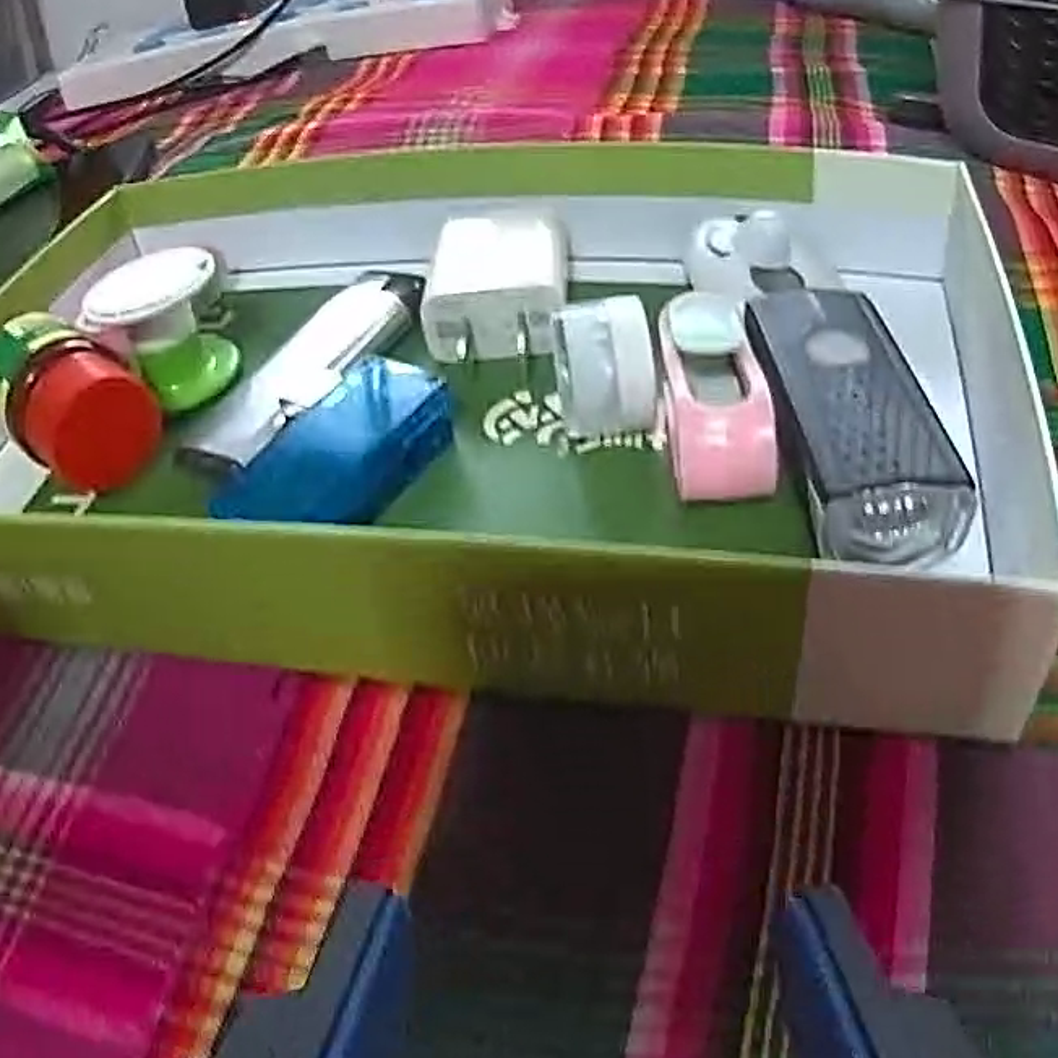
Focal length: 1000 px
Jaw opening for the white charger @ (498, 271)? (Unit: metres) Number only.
0.032
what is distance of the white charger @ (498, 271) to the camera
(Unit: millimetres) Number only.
212
